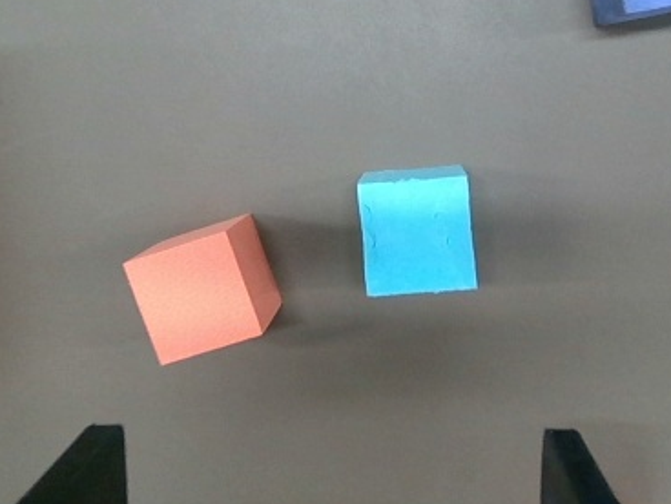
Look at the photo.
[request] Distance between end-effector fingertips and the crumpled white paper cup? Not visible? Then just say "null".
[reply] null
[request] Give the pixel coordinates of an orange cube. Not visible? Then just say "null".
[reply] [203, 289]
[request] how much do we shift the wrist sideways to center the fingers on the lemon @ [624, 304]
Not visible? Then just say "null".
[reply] null
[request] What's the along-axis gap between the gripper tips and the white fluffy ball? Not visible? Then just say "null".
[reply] null
